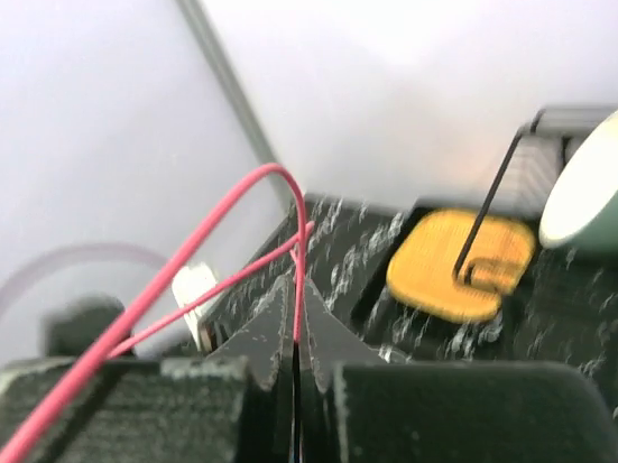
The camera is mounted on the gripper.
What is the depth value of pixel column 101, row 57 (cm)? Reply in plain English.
Pixel column 101, row 57 has a depth from the camera of 72.0 centimeters.
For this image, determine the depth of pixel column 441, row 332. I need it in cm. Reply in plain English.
As far as I can tell, pixel column 441, row 332 is 70.0 centimeters from the camera.
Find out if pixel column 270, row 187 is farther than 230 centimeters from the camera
no
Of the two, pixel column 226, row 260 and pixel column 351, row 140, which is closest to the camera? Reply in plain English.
From the camera's viewpoint, the closer of pixel column 226, row 260 and pixel column 351, row 140 is pixel column 351, row 140.
